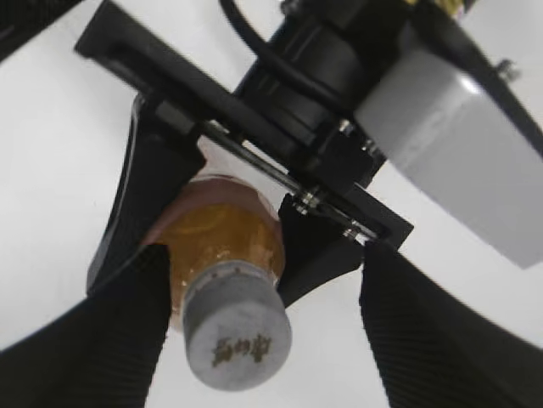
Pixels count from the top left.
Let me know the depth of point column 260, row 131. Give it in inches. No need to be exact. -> ~5in
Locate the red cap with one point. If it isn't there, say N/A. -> N/A
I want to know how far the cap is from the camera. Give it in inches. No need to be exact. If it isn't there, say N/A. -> ~4in
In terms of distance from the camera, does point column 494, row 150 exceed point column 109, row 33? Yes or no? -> no
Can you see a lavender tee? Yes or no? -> no
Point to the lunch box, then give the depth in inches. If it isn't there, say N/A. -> N/A
